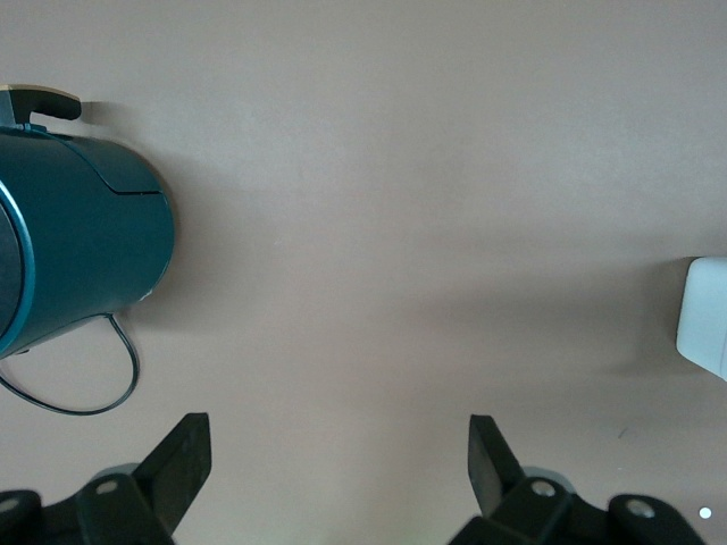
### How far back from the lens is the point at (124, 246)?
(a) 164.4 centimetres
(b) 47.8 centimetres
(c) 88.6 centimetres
b

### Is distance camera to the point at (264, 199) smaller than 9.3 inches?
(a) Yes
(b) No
b

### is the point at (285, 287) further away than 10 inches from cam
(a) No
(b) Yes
b

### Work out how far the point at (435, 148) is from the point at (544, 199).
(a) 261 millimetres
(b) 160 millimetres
b

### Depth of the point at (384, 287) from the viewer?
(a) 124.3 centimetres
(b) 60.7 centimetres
b

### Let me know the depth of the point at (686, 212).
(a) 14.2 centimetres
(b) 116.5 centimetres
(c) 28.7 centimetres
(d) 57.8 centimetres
d

